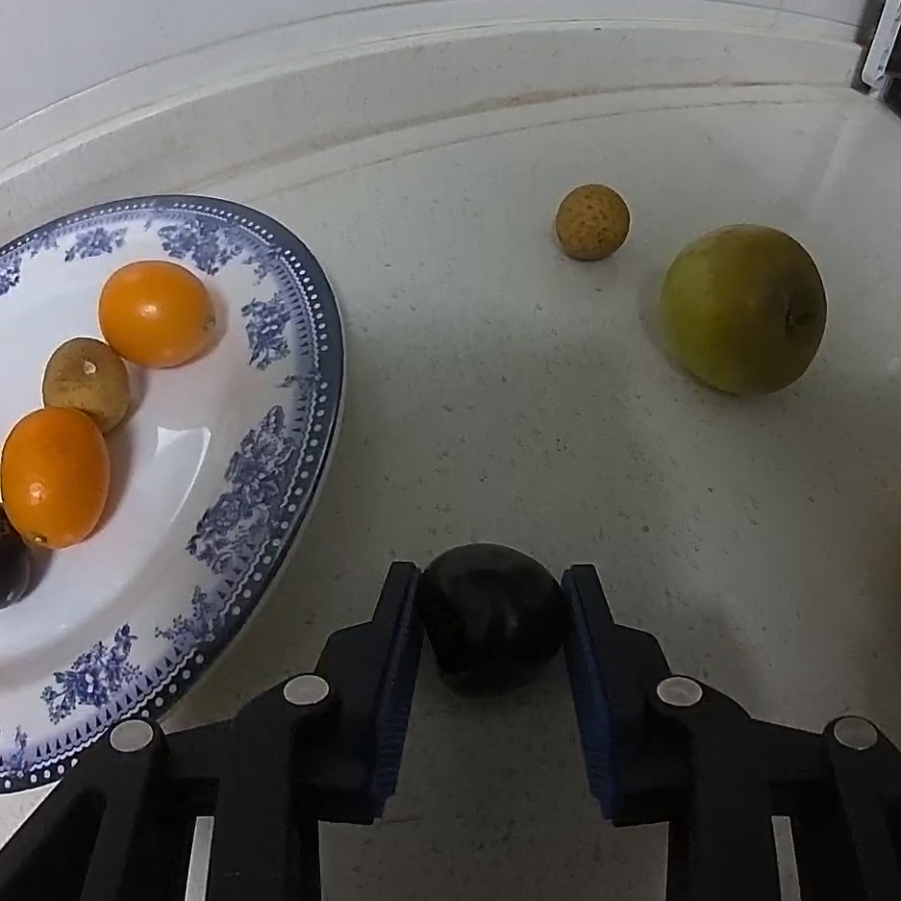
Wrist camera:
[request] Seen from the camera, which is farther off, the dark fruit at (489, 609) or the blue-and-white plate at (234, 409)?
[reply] It's the blue-and-white plate.
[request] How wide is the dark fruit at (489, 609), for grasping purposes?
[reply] I'd say 2.6 centimeters.
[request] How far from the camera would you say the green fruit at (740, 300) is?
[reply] 13.5 centimeters, roughly.
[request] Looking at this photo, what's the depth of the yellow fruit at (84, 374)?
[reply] About 12.8 centimeters.
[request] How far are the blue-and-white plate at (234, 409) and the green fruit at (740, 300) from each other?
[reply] I'd say 13.2 centimeters.
